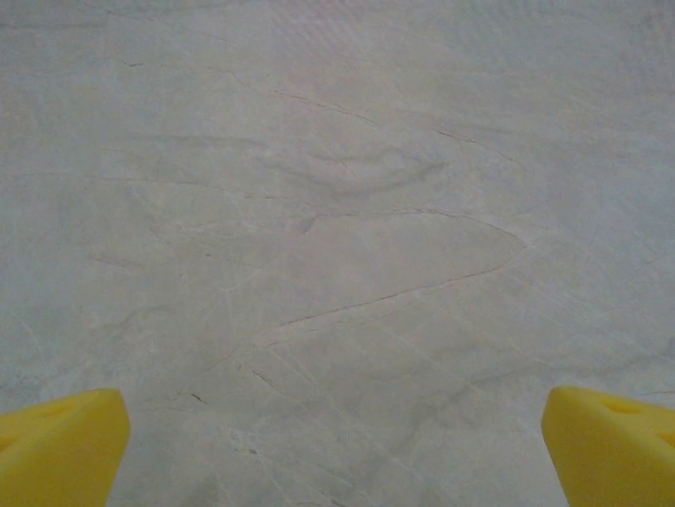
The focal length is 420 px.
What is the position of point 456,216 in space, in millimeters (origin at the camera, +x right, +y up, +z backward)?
(61, 19, -203)

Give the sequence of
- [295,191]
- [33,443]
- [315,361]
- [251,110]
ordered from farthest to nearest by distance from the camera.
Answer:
[251,110] > [295,191] > [315,361] > [33,443]

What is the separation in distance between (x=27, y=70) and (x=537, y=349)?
1.092 ft

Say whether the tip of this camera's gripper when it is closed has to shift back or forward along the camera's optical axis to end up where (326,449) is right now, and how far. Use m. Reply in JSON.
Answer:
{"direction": "forward", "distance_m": 0.046}

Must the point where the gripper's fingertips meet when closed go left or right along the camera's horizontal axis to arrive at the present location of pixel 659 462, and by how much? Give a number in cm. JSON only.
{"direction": "right", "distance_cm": 4.9}

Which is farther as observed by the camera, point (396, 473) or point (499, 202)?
point (499, 202)

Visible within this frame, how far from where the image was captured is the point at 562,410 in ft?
0.285

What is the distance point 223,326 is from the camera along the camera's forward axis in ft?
0.536

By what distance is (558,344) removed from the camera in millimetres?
164

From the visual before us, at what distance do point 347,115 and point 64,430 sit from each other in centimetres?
21.5

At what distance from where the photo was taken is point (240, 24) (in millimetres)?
308

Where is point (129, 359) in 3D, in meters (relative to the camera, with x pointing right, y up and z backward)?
(-0.076, -0.039, -0.154)

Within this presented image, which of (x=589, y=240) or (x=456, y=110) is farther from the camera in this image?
(x=456, y=110)

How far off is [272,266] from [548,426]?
121 mm

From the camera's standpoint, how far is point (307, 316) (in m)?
0.168

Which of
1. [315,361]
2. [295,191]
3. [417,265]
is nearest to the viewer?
[315,361]

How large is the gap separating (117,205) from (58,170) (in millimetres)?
44

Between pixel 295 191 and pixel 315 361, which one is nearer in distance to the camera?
pixel 315 361

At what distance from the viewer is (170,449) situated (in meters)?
0.137

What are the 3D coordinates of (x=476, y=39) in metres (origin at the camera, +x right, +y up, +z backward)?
(0.109, 0.162, -0.309)

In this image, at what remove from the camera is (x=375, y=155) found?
22.6cm

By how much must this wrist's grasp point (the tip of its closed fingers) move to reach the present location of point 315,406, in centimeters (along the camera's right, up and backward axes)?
(-0.6, -1.8, -5.4)

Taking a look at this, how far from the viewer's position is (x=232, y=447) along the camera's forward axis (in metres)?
0.138

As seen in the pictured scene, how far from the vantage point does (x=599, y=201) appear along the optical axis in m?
0.213

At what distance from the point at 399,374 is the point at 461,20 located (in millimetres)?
297

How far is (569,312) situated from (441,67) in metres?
0.191

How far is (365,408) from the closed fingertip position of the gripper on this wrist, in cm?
5.9
